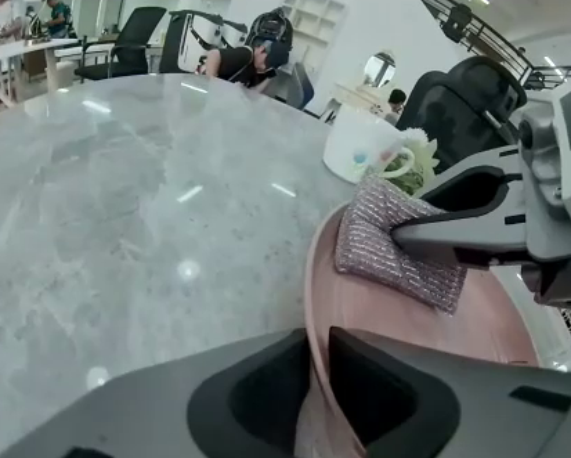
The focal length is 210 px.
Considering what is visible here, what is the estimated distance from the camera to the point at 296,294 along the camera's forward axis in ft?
0.439

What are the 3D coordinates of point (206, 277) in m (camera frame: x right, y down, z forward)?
(-0.048, 0.029, 0.123)

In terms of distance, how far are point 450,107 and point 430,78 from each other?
0.368ft

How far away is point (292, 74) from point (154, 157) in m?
1.221

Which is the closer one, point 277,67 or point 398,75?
point 277,67

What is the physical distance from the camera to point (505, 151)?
0.100 m

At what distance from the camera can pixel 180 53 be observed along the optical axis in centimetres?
227.4

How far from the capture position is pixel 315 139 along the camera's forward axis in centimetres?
36.5

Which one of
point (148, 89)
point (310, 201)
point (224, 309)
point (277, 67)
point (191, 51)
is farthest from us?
point (191, 51)

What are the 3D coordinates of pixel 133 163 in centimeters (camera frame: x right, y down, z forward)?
(-14.1, -5.8, 17.0)

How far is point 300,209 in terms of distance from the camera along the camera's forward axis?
0.199 m

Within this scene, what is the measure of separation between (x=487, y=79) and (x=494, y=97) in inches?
2.48

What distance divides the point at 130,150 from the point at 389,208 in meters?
0.249

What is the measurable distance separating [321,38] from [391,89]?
1.347 m

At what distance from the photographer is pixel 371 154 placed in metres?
0.241

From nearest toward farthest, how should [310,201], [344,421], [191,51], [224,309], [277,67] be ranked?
[344,421], [224,309], [310,201], [277,67], [191,51]

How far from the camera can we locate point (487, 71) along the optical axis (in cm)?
37.5

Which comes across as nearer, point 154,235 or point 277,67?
point 154,235

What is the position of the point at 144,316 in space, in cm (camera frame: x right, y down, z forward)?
(-7.4, 4.5, 9.6)

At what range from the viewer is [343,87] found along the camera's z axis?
262.1cm

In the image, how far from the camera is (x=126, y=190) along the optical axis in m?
0.148

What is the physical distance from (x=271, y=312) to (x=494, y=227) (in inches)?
5.52

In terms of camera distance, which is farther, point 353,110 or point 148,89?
point 148,89
